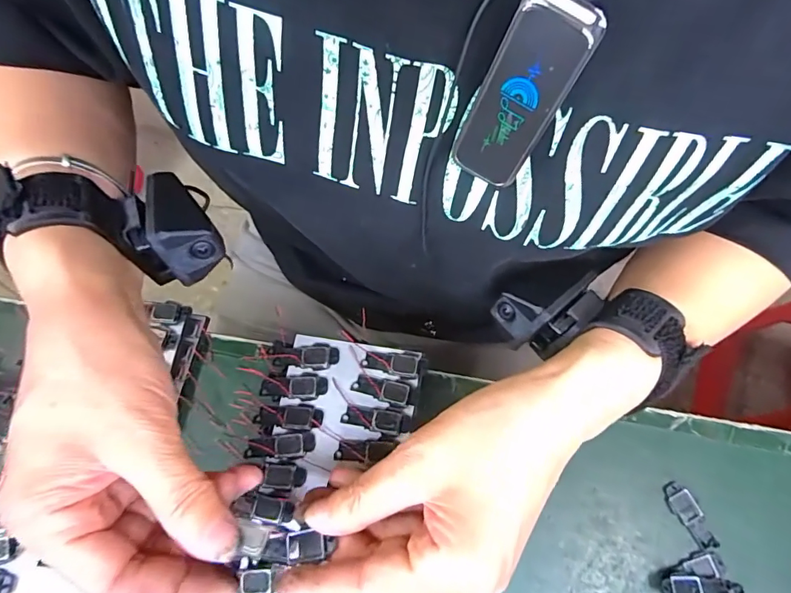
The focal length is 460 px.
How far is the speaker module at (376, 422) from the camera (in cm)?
27.4
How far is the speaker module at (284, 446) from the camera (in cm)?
26.9
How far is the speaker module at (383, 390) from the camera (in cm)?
27.8
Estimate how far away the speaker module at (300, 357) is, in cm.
28.6
